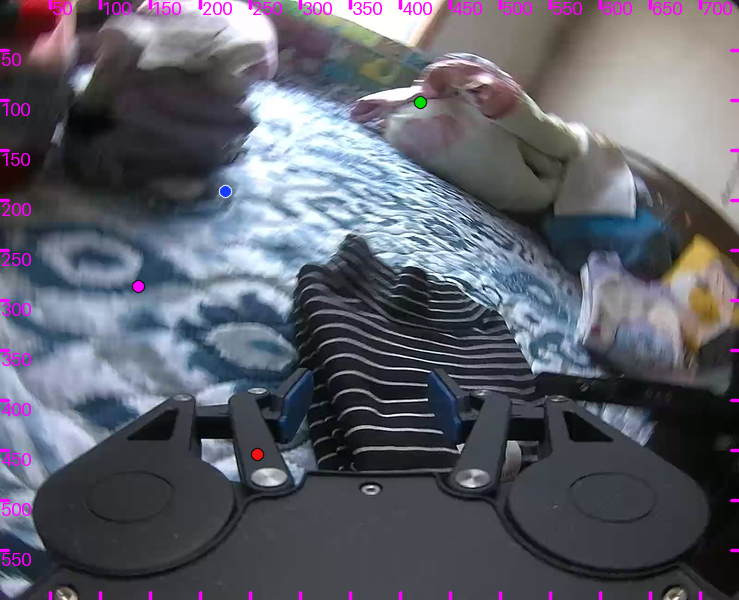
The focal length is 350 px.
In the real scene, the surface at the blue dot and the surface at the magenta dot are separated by 17 cm, point to point.
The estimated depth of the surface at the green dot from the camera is 97 cm.
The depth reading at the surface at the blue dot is 33 cm.
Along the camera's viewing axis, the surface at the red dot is 7 cm out.
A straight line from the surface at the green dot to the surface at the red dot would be 113 cm long.
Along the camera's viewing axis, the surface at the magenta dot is 19 cm out.
